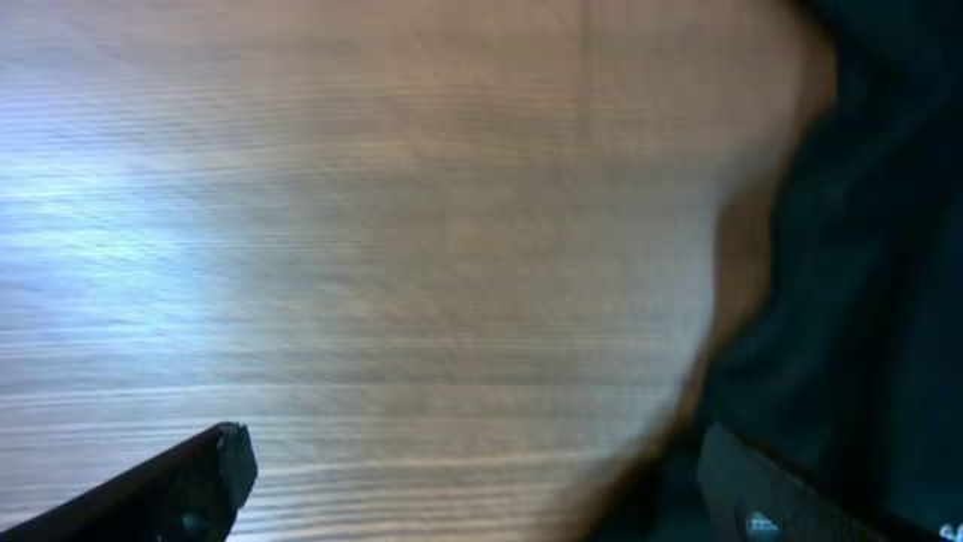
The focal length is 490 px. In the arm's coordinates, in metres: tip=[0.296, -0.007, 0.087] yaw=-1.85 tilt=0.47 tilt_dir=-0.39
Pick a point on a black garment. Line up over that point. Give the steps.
Black garment: at (834, 381)
Spot straight below the gripper: (463, 366)
Offset right in the picture ≈ 0.152 m
Offset up in the picture ≈ -0.006 m
Picture right, in the arm's axes = (cos(yaw), sin(yaw)) = (cos(-1.85), sin(-1.85)) = (-0.276, -0.961)
Picture up, in the arm's axes = (-sin(yaw), cos(yaw)) = (0.961, -0.276)
Move = offset right * picture right + offset up * picture up = 0.152 * (-0.276, -0.961) + (-0.006) * (0.961, -0.276) = (-0.048, -0.144) m
Goal = tip + move = (0.296, -0.007) + (-0.048, -0.144) = (0.248, -0.151) m
Distance to move = sqrt((-0.048)^2 + (-0.144)^2) = 0.152 m
Already lined up (within 0.02 m)? 0.152 >= 0.02, so no
